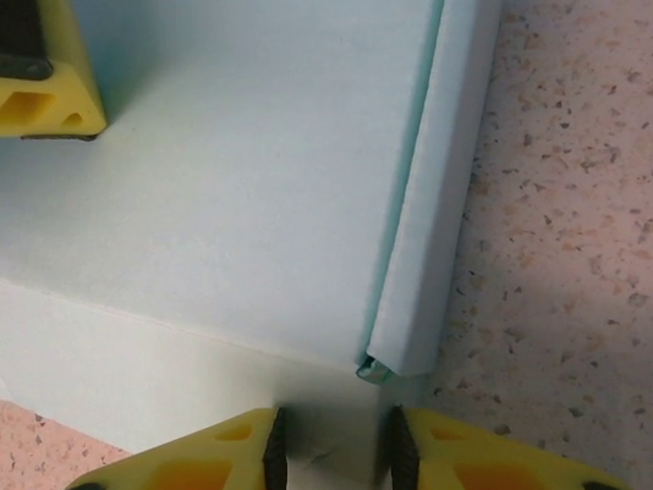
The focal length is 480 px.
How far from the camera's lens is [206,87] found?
107 mm

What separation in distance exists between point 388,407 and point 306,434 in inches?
0.68

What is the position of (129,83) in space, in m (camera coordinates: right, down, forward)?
(-0.048, -0.039, 0.116)

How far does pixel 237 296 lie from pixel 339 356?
0.02m

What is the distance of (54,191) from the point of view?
0.12m

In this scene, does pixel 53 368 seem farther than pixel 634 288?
Yes

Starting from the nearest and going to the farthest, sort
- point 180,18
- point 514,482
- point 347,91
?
point 514,482 → point 347,91 → point 180,18

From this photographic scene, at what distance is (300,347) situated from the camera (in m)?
0.08

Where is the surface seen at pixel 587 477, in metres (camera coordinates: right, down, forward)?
(0.035, 0.031, 0.062)

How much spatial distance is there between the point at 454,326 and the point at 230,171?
0.06 meters

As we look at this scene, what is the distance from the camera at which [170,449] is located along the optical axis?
0.237 ft

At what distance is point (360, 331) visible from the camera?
0.08 metres

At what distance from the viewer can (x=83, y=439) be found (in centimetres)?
14.8

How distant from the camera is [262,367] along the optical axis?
3.48 inches

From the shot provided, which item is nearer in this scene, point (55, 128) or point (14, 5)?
point (14, 5)

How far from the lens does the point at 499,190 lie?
11.7 cm

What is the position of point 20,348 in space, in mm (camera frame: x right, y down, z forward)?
(-84, 29, 131)

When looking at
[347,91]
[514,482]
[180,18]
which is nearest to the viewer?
[514,482]

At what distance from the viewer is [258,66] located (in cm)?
10.3

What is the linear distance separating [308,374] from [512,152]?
0.07m

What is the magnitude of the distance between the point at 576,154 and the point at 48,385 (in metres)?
0.15

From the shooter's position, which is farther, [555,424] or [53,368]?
[53,368]
